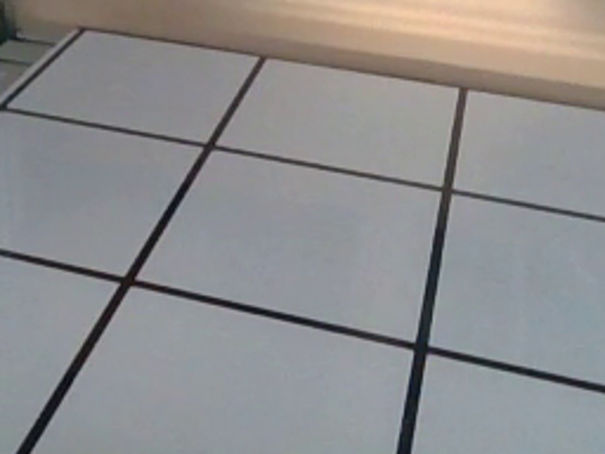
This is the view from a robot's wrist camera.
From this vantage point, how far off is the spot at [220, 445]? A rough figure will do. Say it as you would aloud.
twenty-six centimetres

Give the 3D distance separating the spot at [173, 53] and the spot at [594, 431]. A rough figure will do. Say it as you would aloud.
twenty-eight centimetres

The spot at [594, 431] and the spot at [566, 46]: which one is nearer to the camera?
the spot at [594, 431]

